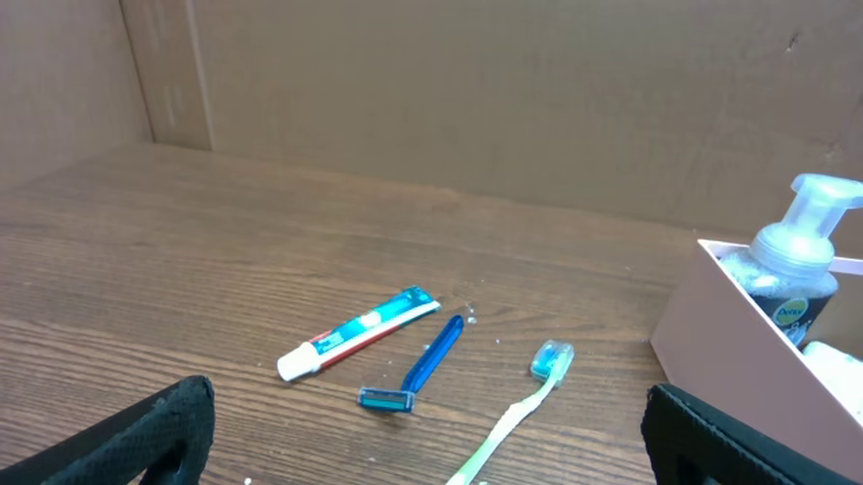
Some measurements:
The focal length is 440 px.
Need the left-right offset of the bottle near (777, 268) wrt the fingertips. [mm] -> right by 221
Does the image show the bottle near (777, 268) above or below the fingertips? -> above
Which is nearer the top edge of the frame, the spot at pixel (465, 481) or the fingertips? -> the fingertips
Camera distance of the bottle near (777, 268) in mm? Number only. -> 279
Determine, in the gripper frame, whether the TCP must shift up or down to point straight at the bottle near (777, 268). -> down
